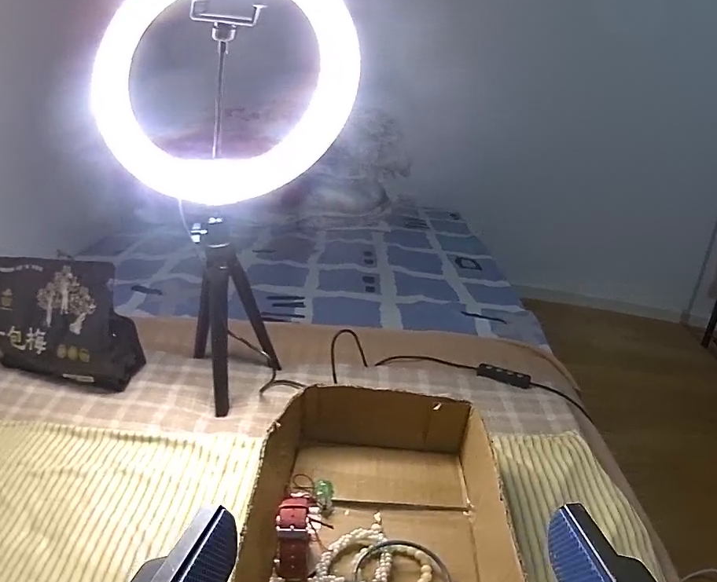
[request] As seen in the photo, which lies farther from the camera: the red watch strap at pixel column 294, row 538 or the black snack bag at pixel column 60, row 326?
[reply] the black snack bag
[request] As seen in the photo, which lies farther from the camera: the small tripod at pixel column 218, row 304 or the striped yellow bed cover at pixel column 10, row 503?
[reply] the small tripod
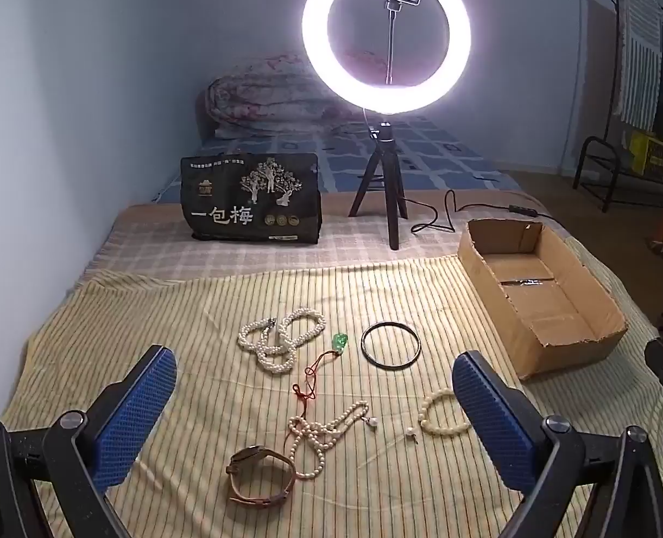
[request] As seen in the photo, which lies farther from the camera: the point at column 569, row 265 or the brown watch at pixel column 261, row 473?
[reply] the point at column 569, row 265
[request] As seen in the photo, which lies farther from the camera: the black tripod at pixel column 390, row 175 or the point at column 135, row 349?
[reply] the black tripod at pixel column 390, row 175
